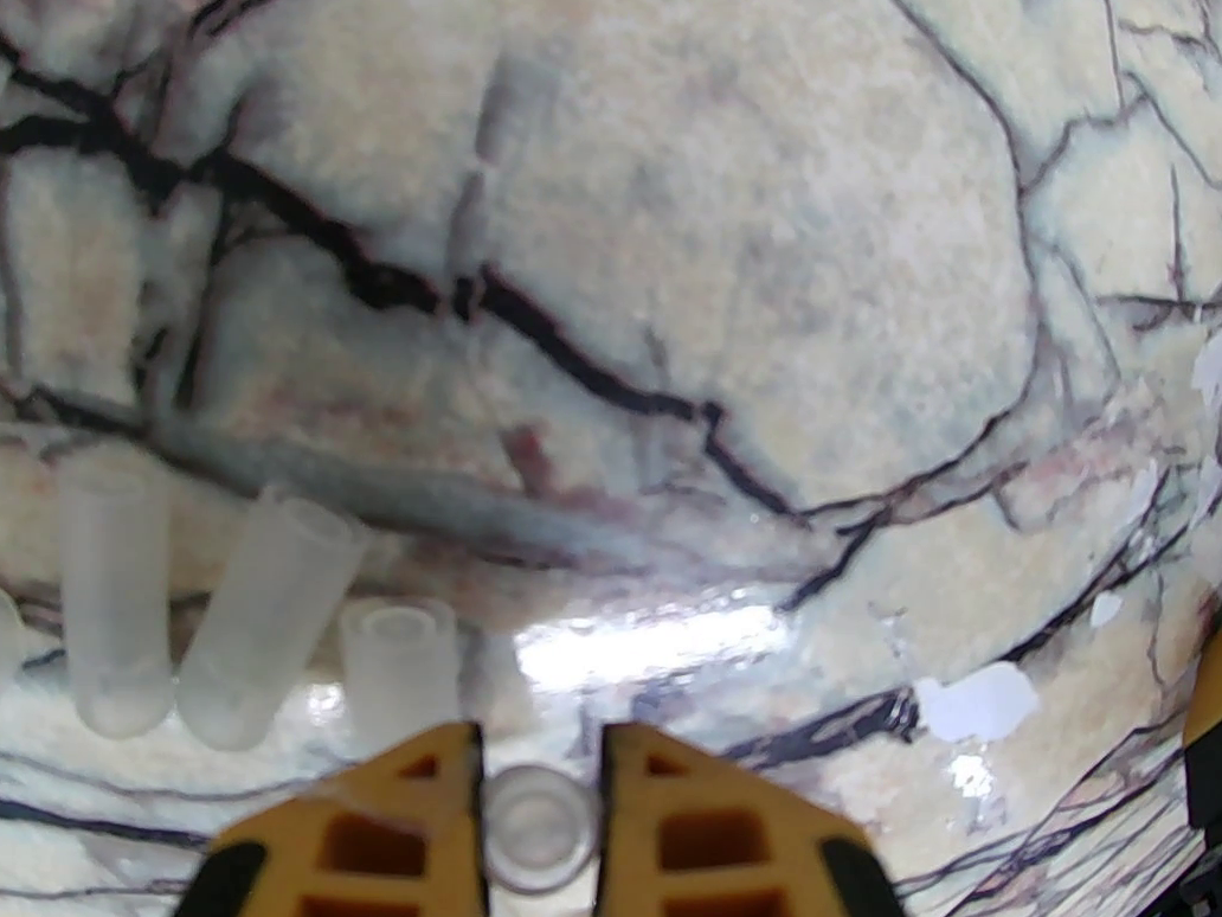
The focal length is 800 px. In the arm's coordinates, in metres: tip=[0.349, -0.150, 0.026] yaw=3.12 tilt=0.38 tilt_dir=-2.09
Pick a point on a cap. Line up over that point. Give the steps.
Cap: pixel (538, 814)
Spot straight below the gripper: (474, 665)
Error right in the image ≈ 0.000 m
Error up in the image ≈ 0.002 m
Image right, in the arm's axes = (cos(yaw), sin(yaw)) = (cos(3.12), sin(3.12)) = (-1.000, 0.022)
Image up, in the arm's axes = (-sin(yaw), cos(yaw)) = (-0.022, -1.000)
Move = error right · image right + error up · image up = 0.000 · (-1.000, 0.022) + 0.002 · (-0.022, -1.000) = (0.000, -0.002) m
Goal = tip + move = (0.349, -0.150) + (0.000, -0.002) = (0.349, -0.152) m
Distance to move = √(0.000² + (-0.002)²) = 0.002 m
Lined up already (within 0.02 m)? 0.002 < 0.02, so yes
